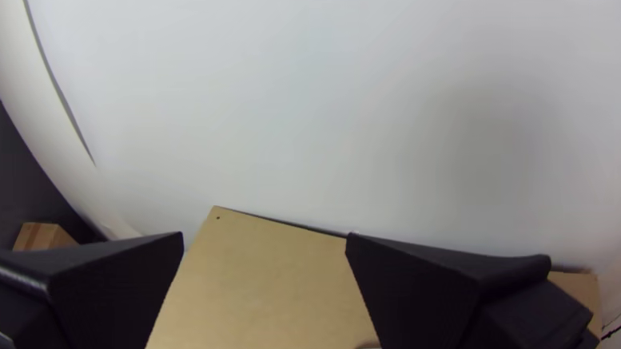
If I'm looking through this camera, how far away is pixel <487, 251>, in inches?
20.5in
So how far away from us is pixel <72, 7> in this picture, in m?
0.276m
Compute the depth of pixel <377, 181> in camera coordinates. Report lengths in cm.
44.1cm
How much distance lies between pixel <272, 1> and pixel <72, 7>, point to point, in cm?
37.7cm
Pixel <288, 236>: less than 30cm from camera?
No
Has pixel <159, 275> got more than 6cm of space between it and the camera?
Yes
